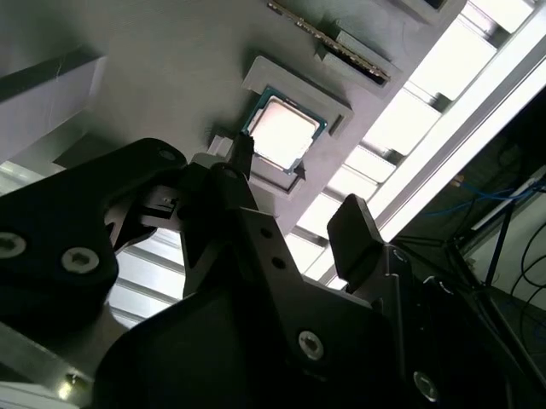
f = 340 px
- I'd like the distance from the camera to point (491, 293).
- About 1.34m.
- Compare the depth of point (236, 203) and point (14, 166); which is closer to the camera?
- Point (236, 203).
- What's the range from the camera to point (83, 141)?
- About 0.19m.
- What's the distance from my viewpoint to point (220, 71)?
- About 0.18m.
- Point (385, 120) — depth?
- About 0.20m.
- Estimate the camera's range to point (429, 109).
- About 0.19m.
